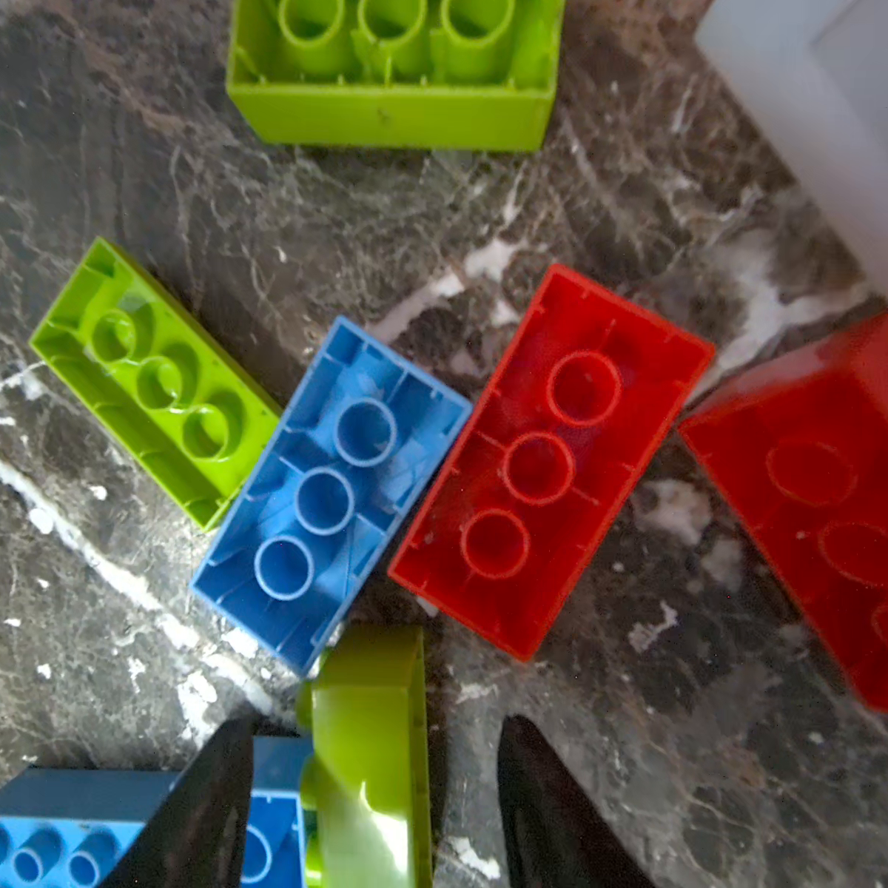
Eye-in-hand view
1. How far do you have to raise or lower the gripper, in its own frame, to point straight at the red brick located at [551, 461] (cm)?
up: 4.3 cm
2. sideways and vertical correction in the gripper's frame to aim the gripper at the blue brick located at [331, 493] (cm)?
left: 0.7 cm; up: 3.1 cm
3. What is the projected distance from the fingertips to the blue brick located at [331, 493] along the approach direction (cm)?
3.4 cm
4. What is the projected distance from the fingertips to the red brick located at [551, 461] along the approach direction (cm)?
2.6 cm
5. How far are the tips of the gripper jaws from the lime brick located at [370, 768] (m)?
0.006 m
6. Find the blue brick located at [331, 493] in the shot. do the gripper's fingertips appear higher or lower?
lower
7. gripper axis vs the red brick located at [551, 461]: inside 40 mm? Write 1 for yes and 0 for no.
0
